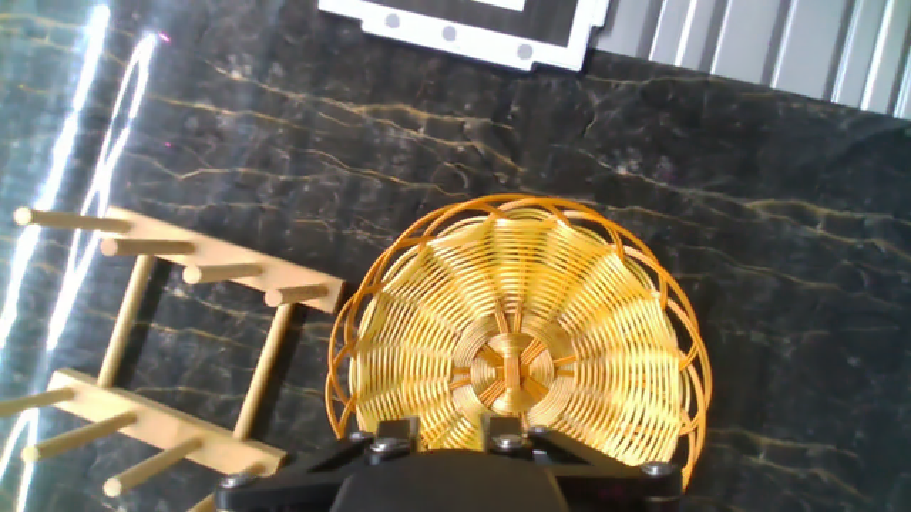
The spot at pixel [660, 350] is 3 centimeters above the table.
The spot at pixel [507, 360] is 2 centimeters above the table.
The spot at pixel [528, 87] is 0 centimeters above the table.
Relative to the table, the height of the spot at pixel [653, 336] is 3 centimeters.
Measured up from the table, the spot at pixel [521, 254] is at 2 centimeters.
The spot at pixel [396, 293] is 3 centimeters above the table.
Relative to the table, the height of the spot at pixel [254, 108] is 0 centimeters.
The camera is 41 centimeters above the table.
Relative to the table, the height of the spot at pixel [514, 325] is 2 centimeters.
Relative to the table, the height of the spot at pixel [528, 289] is 2 centimeters.
